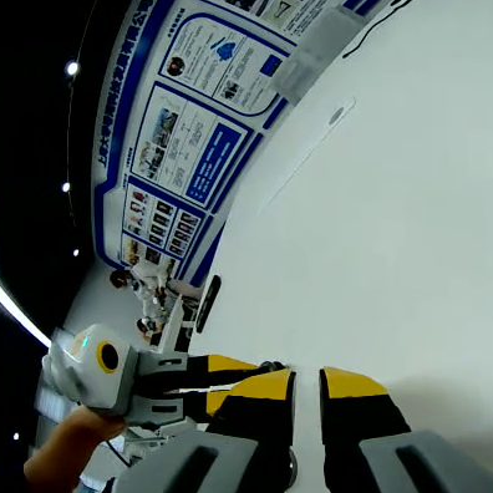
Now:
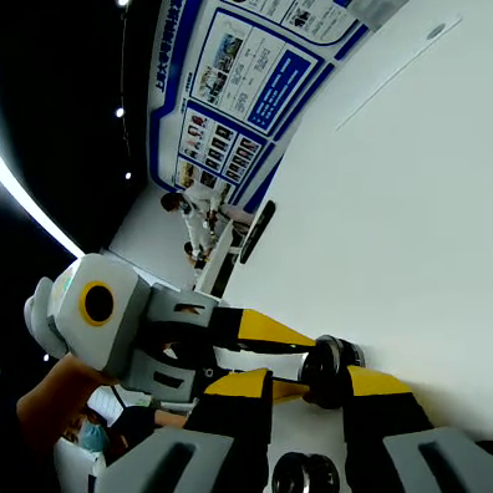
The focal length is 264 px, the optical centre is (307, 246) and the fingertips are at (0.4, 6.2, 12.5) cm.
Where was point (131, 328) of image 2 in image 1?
[129, 378]
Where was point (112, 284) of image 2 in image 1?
[116, 343]
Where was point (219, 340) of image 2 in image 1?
[194, 380]
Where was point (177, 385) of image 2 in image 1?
[172, 410]
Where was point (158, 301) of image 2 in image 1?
[145, 360]
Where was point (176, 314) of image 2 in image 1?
[161, 367]
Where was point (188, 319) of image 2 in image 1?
[171, 368]
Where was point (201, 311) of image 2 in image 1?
[179, 362]
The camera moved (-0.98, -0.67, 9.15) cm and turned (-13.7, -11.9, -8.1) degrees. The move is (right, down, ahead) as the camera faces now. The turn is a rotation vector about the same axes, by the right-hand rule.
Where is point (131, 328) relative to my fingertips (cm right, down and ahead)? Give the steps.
Match in image 1: (129, 378)
Lens distortion: too large to triangulate
Depth ≈ 13.8 cm
Right of the camera ≈ -11.5 cm
Down from the camera ≈ 5.3 cm
From the fingertips = (right, down, depth) − fingertips = (-11.5, 5.3, 13.8) − (0.4, 6.2, 12.5) = (-11.9, -0.9, 1.3) cm
Is that point where the fingertips would close? no
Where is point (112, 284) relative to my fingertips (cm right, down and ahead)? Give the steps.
Match in image 1: (116, 343)
Lens distortion: too large to triangulate
Depth ≈ 13.1 cm
Right of the camera ≈ -12.2 cm
Down from the camera ≈ 2.4 cm
From the fingertips = (right, down, depth) − fingertips = (-12.2, 2.4, 13.1) − (0.4, 6.2, 12.5) = (-12.6, -3.8, 0.6) cm
Is that point where the fingertips would close? no
